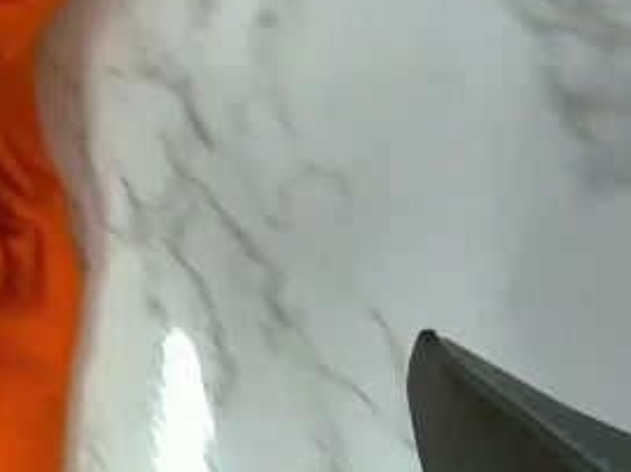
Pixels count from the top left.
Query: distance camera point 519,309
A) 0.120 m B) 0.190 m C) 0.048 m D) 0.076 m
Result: B)
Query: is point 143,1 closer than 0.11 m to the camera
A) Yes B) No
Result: B)
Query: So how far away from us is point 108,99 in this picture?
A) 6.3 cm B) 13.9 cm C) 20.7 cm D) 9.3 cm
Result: C)
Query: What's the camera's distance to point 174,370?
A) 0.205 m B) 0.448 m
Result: A)
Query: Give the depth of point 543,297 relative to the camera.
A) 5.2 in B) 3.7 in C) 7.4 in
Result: C)
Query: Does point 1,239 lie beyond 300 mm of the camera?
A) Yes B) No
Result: B)
